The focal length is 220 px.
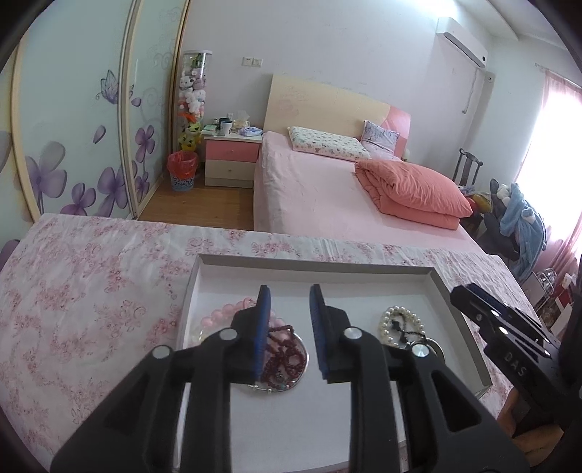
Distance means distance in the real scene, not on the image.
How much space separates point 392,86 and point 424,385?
2507mm

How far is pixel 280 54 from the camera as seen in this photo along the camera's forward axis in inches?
57.40

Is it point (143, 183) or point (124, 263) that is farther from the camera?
point (143, 183)

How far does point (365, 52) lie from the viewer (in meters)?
1.484

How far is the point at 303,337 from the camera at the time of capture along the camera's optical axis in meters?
0.206

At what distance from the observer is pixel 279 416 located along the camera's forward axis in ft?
0.462

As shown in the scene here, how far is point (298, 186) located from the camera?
45.24 inches

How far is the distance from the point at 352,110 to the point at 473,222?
5.701ft

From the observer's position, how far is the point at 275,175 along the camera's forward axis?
120.2 centimetres

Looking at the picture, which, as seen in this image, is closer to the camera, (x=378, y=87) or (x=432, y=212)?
(x=432, y=212)

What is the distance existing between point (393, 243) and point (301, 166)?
75.5cm

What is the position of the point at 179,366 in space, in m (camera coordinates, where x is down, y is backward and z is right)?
(0.046, -0.063, -0.039)

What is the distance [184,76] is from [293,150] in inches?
43.60

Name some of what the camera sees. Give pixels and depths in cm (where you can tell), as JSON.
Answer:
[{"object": "shallow white tray", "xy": [451, 309]}, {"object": "sliding wardrobe", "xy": [73, 127]}, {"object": "floral cloth", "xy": [91, 291]}, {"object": "nightstand", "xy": [233, 160], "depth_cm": 170.8}, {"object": "pink bead bracelet", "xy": [218, 317]}, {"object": "pink bed", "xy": [327, 189], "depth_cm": 119.5}]

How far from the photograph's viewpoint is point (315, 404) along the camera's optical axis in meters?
0.154

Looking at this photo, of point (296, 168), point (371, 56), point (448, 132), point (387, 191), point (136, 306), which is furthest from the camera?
point (448, 132)

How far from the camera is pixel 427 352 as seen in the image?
0.203 feet

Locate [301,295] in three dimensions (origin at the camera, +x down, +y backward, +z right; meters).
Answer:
(0.065, -0.246, 0.012)
